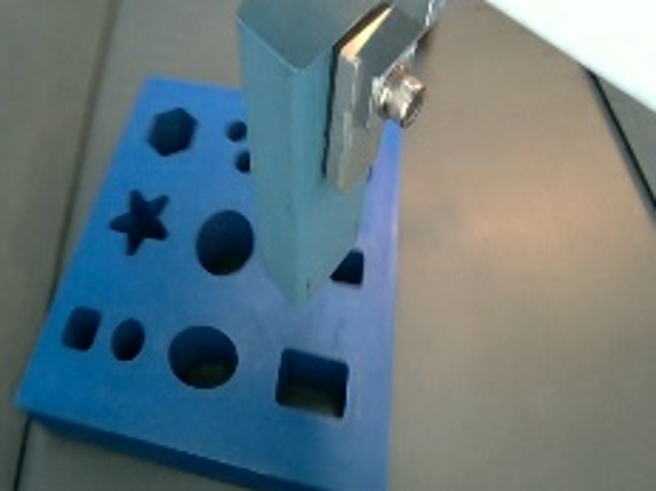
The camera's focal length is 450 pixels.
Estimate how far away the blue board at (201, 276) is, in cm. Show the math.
True span ≈ 22.4 cm
Opposite edges: (80, 245), (394, 326)
Span in pixels = √((394 − 80)² + (326 − 245)²) = 324 px
Distance = focal length × true span ÷ span in pixels = 450 × 22.4 ÷ 324 = 31.1 cm
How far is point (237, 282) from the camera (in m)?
0.307
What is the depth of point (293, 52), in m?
0.119
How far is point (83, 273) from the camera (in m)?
0.311
